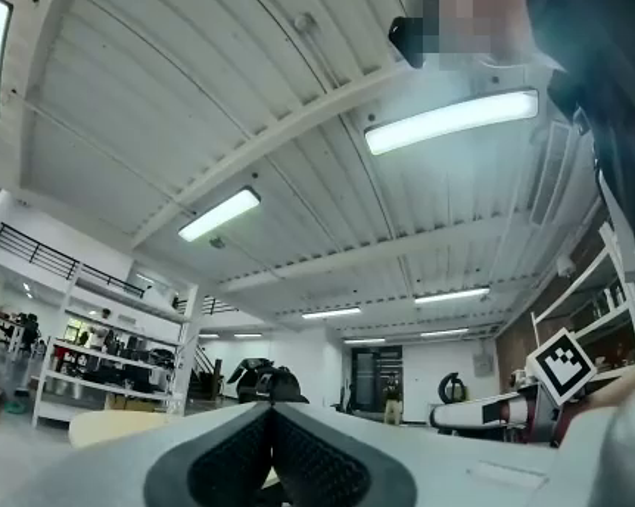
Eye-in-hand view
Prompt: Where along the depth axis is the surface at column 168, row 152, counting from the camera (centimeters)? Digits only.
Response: 175.7

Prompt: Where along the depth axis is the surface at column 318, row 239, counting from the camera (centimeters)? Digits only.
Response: 296.6

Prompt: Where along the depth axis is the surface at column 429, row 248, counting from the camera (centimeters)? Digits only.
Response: 276.0

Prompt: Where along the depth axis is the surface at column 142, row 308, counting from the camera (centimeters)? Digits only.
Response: 257.2

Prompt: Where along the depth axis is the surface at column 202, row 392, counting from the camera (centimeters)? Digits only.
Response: 484.1

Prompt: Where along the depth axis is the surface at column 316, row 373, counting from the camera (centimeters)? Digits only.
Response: 514.3

